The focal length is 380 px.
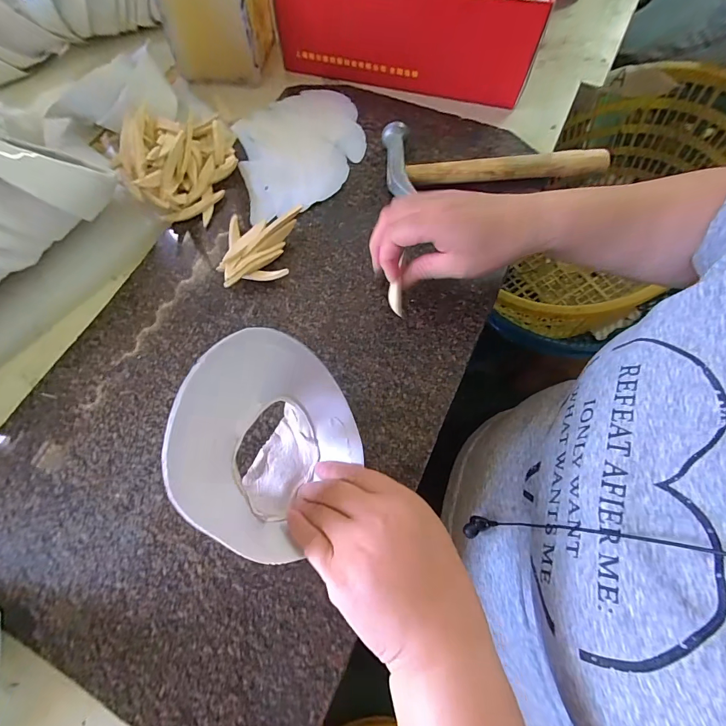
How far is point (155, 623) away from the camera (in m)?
0.262

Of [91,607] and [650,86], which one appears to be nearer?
[91,607]

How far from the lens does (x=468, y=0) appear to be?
1.349 feet

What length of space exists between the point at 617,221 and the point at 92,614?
0.498 metres

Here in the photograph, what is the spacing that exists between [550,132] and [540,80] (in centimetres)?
11.2

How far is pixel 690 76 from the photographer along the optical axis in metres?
0.820

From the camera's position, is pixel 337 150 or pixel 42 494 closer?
pixel 42 494

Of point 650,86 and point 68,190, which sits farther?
point 650,86

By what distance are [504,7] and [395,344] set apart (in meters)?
0.385

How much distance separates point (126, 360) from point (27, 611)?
7.87 inches

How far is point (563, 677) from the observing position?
0.200 metres

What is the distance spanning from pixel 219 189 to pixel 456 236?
27.8 cm

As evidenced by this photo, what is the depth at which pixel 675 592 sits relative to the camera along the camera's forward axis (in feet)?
0.555

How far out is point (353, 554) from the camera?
0.205 m

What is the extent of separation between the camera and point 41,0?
1.670ft

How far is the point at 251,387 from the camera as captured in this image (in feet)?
0.745

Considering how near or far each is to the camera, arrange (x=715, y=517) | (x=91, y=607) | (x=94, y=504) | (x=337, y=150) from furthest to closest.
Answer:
(x=337, y=150)
(x=94, y=504)
(x=91, y=607)
(x=715, y=517)

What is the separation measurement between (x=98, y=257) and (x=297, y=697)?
428 mm

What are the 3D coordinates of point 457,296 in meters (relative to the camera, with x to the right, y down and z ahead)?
(0.091, -0.064, 0.374)

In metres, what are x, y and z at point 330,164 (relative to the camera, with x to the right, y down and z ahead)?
(-0.038, -0.226, 0.437)

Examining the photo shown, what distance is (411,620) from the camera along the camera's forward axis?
18.6 cm

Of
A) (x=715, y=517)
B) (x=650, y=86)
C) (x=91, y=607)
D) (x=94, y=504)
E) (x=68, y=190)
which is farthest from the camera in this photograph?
(x=650, y=86)

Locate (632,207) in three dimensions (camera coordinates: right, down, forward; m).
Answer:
(0.218, -0.126, 0.319)
